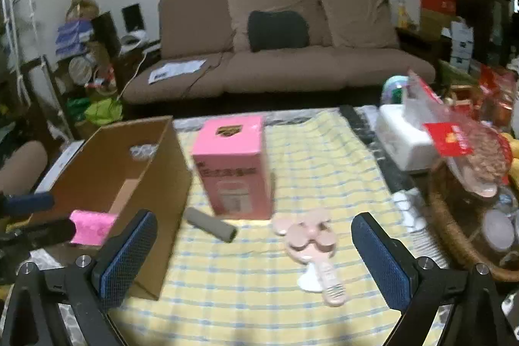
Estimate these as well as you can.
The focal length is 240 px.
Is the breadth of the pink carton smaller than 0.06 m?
No
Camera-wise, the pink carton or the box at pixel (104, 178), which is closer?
The pink carton
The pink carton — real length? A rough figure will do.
0.17 m
